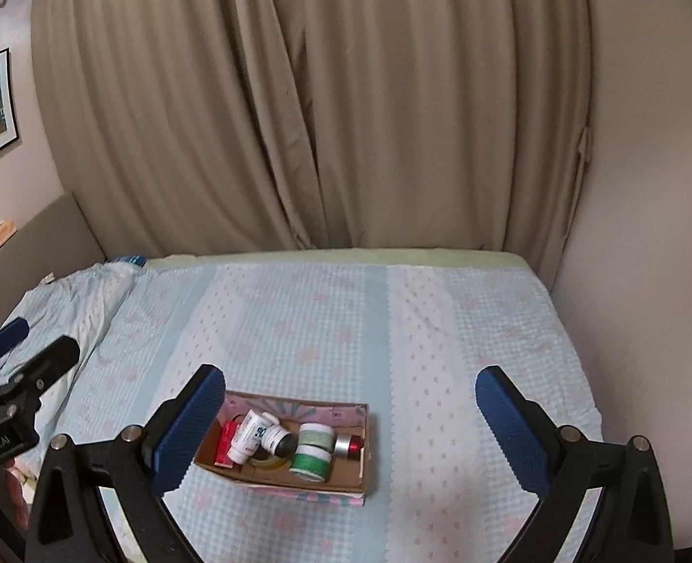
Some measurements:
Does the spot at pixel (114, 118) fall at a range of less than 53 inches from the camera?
yes

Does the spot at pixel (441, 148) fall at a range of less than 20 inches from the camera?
no

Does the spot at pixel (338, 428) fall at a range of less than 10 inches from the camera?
no

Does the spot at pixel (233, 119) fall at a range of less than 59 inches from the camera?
yes

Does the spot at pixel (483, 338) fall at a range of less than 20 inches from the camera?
no

